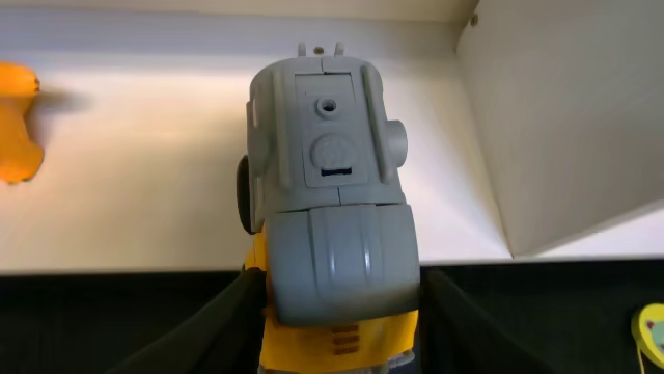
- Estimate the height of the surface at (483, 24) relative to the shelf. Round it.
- 4cm
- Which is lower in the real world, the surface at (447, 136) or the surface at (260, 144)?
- The surface at (447, 136)
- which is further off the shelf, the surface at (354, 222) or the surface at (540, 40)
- The surface at (354, 222)
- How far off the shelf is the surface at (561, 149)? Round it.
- 6cm
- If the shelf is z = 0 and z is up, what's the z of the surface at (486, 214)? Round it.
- 0cm
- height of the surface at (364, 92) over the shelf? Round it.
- 11cm
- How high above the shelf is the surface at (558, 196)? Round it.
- 5cm
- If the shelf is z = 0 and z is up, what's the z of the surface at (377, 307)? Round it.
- 10cm
